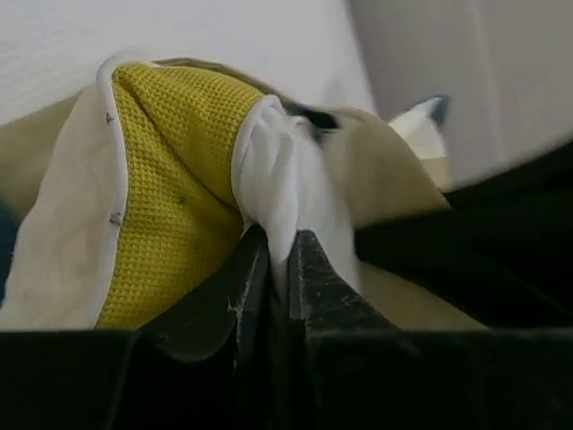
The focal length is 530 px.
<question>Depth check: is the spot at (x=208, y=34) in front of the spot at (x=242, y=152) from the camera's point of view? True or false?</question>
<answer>false</answer>
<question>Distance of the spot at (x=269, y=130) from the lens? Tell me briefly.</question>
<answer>Its depth is about 147 millimetres.</answer>
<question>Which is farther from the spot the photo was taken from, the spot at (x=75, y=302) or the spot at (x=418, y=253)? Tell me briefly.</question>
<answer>Looks like the spot at (x=418, y=253).</answer>
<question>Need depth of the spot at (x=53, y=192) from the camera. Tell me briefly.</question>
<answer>Maybe 153 millimetres.</answer>
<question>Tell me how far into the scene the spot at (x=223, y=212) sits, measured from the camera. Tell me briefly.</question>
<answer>That's 152 millimetres.</answer>
